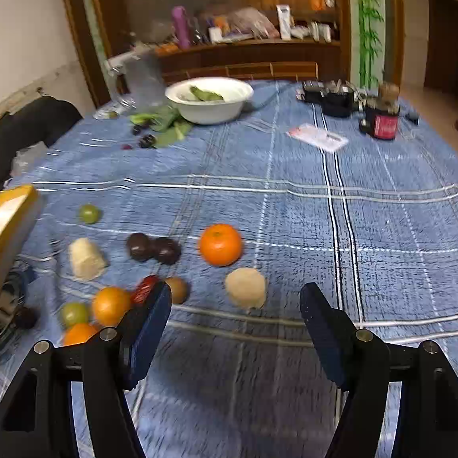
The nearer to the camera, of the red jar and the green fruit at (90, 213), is the green fruit.
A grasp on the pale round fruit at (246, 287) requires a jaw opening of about 3.0 cm.
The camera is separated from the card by 33.6 cm.
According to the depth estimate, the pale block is 18.8 cm from the camera.
